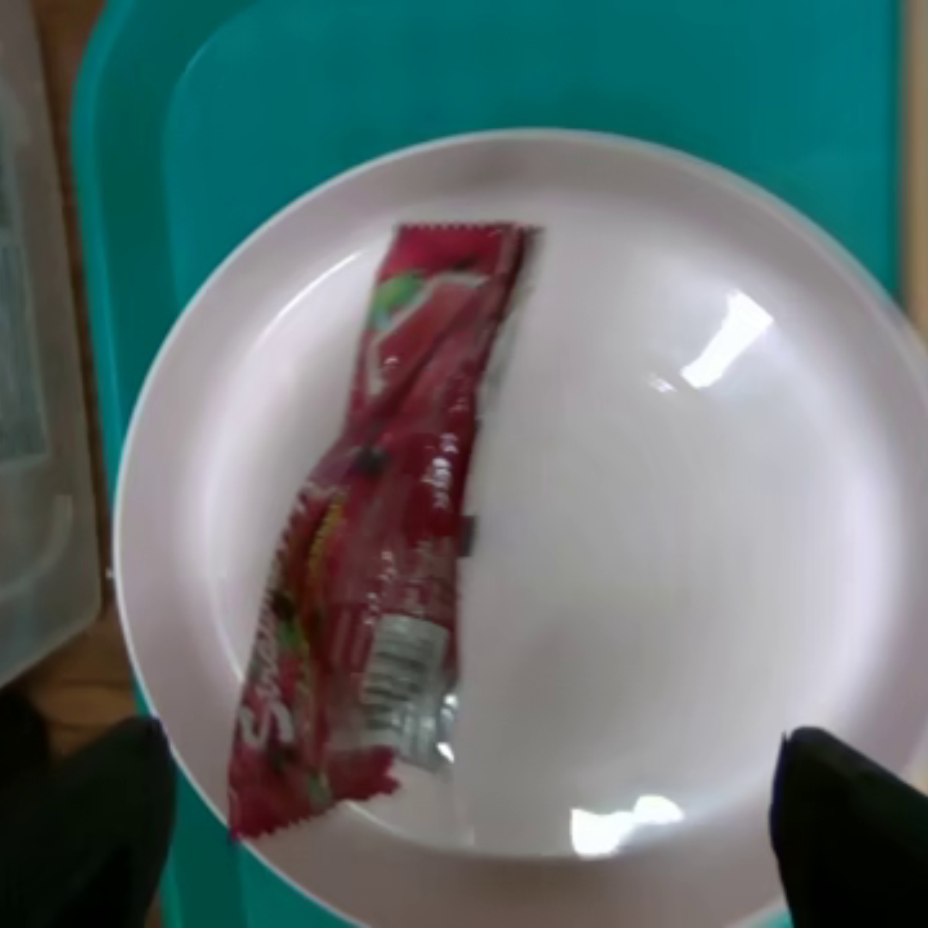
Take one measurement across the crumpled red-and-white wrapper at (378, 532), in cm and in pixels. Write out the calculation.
True size ≈ 12.8 cm
Opposite edges: (322, 812), (440, 226)
Apparent size = √((440 - 322)² + (812 - 226)²) = 598 px
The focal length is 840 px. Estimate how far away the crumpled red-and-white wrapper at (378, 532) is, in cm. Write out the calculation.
Depth = focal length × true size / apparent size = 840 × 12.8 / 598 = 18.0 cm
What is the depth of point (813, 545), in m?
0.19
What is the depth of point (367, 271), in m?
0.18
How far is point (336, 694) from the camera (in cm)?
18.1
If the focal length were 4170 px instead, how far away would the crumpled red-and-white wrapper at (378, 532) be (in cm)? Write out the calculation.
Depth = focal length × true size / apparent size = 4170 × 12.8 / 598 = 89.3 cm
